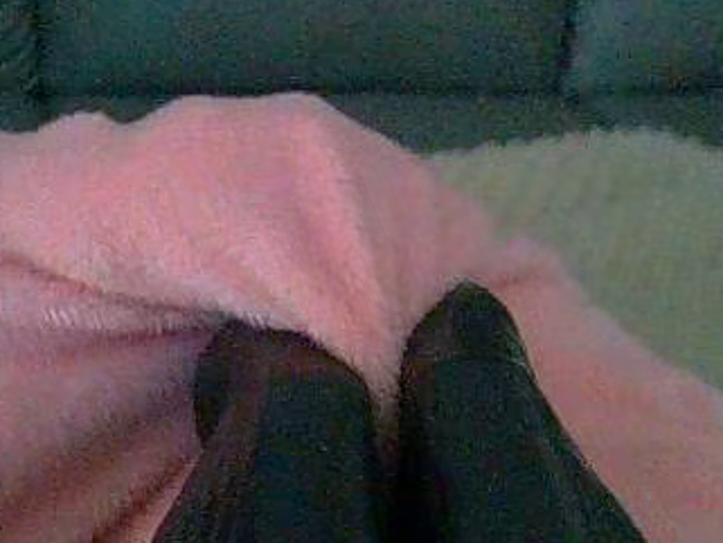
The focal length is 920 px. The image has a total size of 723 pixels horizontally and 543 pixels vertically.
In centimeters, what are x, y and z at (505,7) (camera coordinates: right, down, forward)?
(13.7, -25.3, 89.0)

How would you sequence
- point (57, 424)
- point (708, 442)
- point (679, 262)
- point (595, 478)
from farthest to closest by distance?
1. point (679, 262)
2. point (708, 442)
3. point (57, 424)
4. point (595, 478)

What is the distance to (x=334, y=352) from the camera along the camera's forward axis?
8.1 cm

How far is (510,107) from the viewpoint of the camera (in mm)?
900

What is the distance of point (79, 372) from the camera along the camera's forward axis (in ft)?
0.308

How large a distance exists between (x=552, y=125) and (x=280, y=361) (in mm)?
841

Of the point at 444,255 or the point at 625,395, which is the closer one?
the point at 444,255

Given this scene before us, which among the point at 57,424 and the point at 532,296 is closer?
the point at 57,424

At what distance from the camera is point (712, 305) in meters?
0.578

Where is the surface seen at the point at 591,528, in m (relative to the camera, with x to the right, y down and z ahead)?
(0.016, 0.018, 0.065)

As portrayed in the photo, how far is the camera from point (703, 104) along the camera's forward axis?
957 mm

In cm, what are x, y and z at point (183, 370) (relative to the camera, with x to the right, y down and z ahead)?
(-1.9, 1.1, 9.7)

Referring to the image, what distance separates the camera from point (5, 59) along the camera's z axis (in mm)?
736

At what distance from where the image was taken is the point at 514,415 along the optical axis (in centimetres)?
7.2

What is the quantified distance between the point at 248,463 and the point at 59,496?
0.037 m

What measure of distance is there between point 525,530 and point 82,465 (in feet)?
0.166

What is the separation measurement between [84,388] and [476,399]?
0.043m

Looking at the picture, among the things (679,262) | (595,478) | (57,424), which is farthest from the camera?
(679,262)

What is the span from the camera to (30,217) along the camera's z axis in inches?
3.91

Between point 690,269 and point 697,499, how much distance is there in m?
0.519

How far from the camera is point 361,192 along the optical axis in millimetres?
94
